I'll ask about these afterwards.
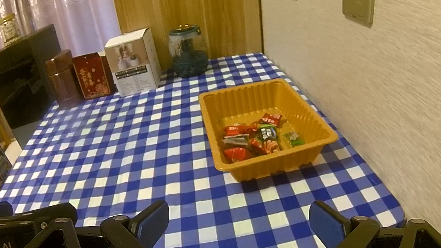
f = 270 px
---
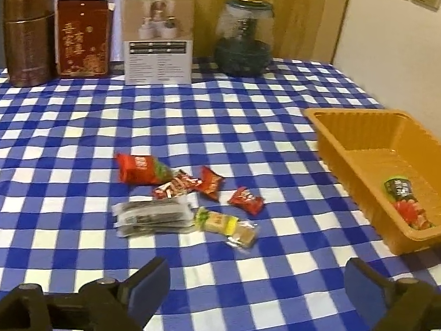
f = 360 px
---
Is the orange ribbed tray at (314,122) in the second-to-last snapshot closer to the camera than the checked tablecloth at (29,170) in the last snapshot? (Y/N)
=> N.
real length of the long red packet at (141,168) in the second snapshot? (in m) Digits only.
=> 0.070
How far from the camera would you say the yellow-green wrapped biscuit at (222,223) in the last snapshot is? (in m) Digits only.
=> 0.392
